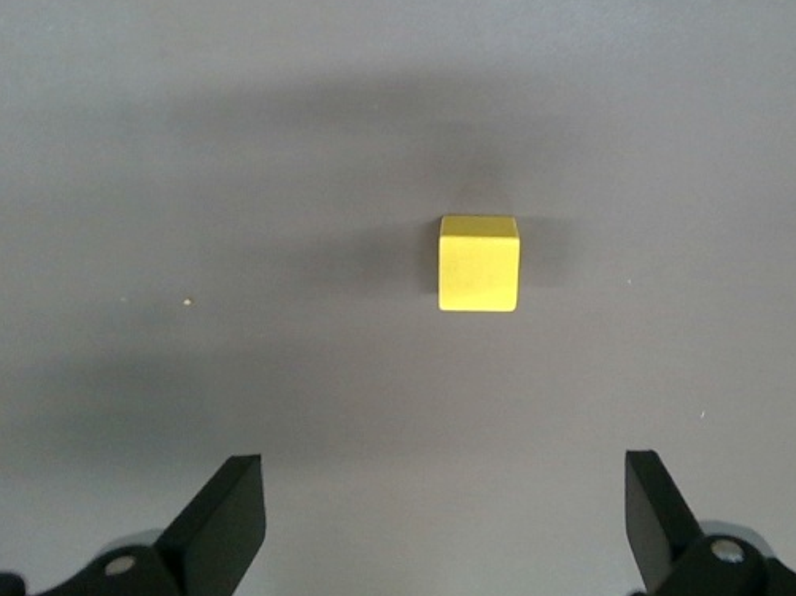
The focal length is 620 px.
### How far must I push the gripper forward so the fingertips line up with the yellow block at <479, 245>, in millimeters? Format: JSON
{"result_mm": 221}

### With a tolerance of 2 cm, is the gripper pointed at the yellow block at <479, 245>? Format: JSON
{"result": false}

